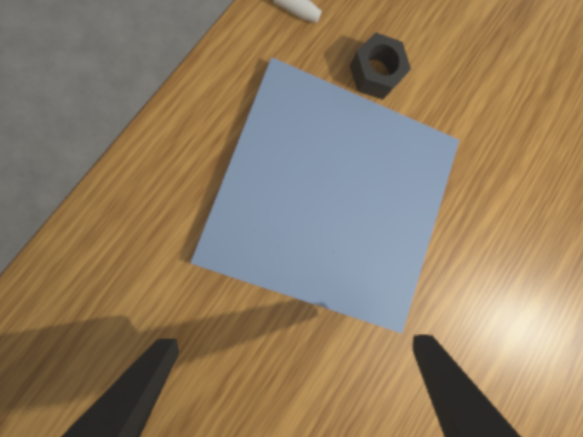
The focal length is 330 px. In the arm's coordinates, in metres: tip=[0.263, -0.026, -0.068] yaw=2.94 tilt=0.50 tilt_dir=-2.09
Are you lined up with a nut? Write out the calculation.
Nut: at (383, 54)
Where the gripper would land: (288, 328)
Offset right in the image ≈ 0.051 m
Offset up in the image ≈ 0.141 m
Image right, in the arm's axes = (cos(yaw), sin(yaw)) = (cos(2.94), sin(2.94)) = (-0.980, 0.200)
Image up, in the arm's axes = (-sin(yaw), cos(yaw)) = (-0.200, -0.980)
Move = offset right · image right + offset up · image up = 0.051 · (-0.980, 0.200) + 0.141 · (-0.200, -0.980) = (-0.078, -0.128) m
Goal = tip + move = (0.263, -0.026) + (-0.078, -0.128) = (0.185, -0.154) m
Length of the move = √((-0.078)² + (-0.128)²) = 0.150 m
Lined up (within 0.02 m)? 0.150 ≥ 0.02, so no
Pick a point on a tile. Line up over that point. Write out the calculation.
Tile: at (329, 199)
Where the gripper would land: (288, 328)
Offset right in the image ≈ 0.020 m
Offset up in the image ≈ 0.063 m
Image right, in the arm's axes = (cos(yaw), sin(yaw)) = (cos(2.94), sin(2.94)) = (-0.980, 0.200)
Image up, in the arm's axes = (-sin(yaw), cos(yaw)) = (-0.200, -0.980)
Move = offset right · image right + offset up · image up = 0.020 · (-0.980, 0.200) + 0.063 · (-0.200, -0.980) = (-0.032, -0.058) m
Goal = tip + move = (0.263, -0.026) + (-0.032, -0.058) = (0.231, -0.084) m
Length of the move = √((-0.032)² + (-0.058)²) = 0.066 m
Lined up before moving (within 0.02 m)? 0.066 ≥ 0.02, so no
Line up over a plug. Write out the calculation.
Plug: at (289, 0)
Where the gripper would land: (288, 328)
Offset right in the image ≈ 0.001 m
Offset up in the image ≈ 0.163 m
Image right, in the arm's axes = (cos(yaw), sin(yaw)) = (cos(2.94), sin(2.94)) = (-0.980, 0.200)
Image up, in the arm's axes = (-sin(yaw), cos(yaw)) = (-0.200, -0.980)
Move = offset right · image right + offset up · image up = 0.001 · (-0.980, 0.200) + 0.163 · (-0.200, -0.980) = (-0.034, -0.160) m
Goal = tip + move = (0.263, -0.026) + (-0.034, -0.160) = (0.229, -0.186) m
Length of the move = √((-0.034)² + (-0.160)²) = 0.164 m
Lined up before moving (within 0.02 m)? 0.164 ≥ 0.02, so no
